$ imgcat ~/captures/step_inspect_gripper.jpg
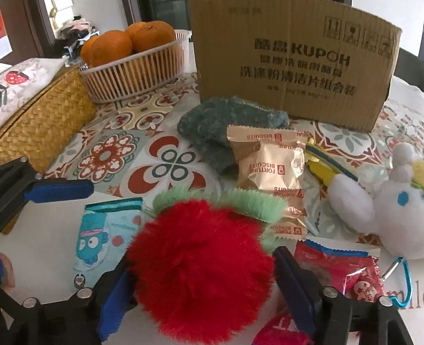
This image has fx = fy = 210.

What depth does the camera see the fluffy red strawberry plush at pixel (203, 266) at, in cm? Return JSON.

{"estimate_cm": 8}

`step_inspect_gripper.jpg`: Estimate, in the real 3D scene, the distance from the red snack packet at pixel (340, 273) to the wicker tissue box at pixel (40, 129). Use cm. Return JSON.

{"estimate_cm": 34}

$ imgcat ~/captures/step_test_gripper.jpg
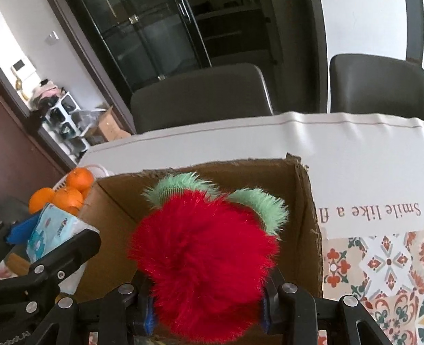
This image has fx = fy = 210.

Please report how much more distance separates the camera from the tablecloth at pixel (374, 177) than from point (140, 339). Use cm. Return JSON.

{"estimate_cm": 9}

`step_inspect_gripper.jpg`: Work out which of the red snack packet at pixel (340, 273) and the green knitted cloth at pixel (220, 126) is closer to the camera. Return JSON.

{"estimate": "red snack packet"}

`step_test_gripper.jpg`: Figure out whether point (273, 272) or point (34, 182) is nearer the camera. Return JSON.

{"estimate": "point (273, 272)"}

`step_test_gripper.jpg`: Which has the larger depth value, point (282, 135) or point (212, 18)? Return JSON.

{"estimate": "point (212, 18)"}

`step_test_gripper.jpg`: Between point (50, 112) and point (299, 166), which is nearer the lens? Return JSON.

{"estimate": "point (299, 166)"}

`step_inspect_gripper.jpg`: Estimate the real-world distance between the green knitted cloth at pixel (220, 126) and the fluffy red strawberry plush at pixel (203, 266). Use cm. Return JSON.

{"estimate_cm": 15}

